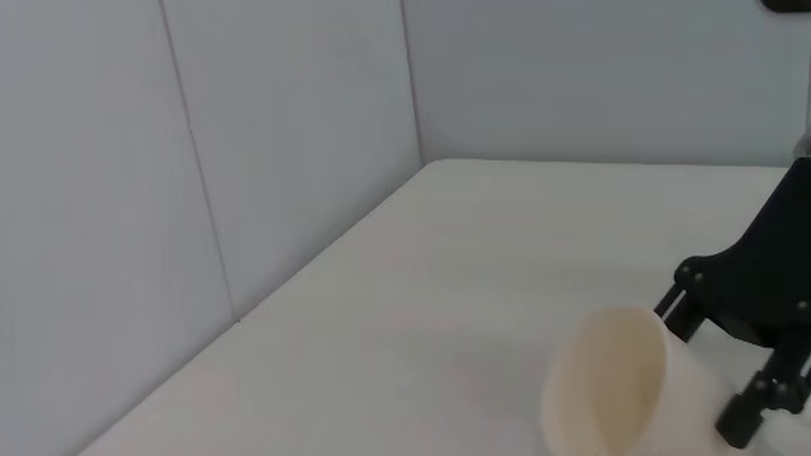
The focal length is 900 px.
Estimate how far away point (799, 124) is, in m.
0.862
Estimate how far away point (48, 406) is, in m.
0.500
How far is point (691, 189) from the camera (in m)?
0.847
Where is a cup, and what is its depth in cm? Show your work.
Location: (632, 403)
Opposite edges: (545, 384), (730, 400)
Size in pixels = √((730 - 545)² + (400 - 384)²) = 186 px
Real size ≈ 8.4 cm
Depth = focal length × real size / size in pixels = 900 × 8.4 / 186 = 40.6 cm
